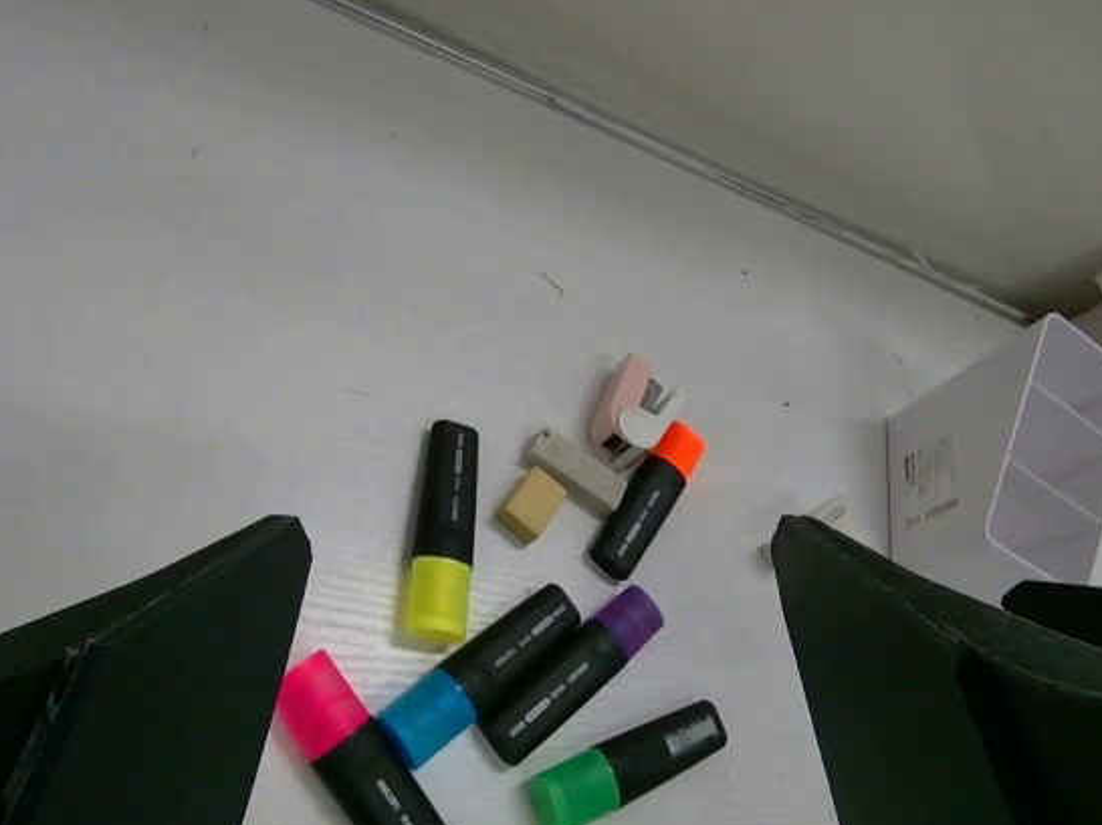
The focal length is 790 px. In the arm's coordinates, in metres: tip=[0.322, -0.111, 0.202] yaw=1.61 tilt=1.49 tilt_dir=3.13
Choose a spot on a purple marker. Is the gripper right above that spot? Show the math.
Purple marker: pixel (606, 644)
Going straight down, the gripper lands at: (300, 736)
Error right in the picture: about 0.127 m
Error up in the picture: about 0.054 m
Picture right, in the arm's axes = (cos(yaw), sin(yaw)) = (cos(1.61), sin(1.61)) = (-0.039, 0.999)
Picture up, in the arm's axes = (-sin(yaw), cos(yaw)) = (-0.999, -0.039)
Move = error right * picture right + error up * picture up = 0.127 * (-0.039, 0.999) + 0.054 * (-0.999, -0.039) = (-0.059, 0.125) m
New position = tip + move = (0.322, -0.111) + (-0.059, 0.125) = (0.263, 0.014) m
Length of the move = sqrt((-0.059)^2 + 0.125^2) = 0.138 m
Lined up (within 0.02 m)? 0.138 >= 0.02, so no
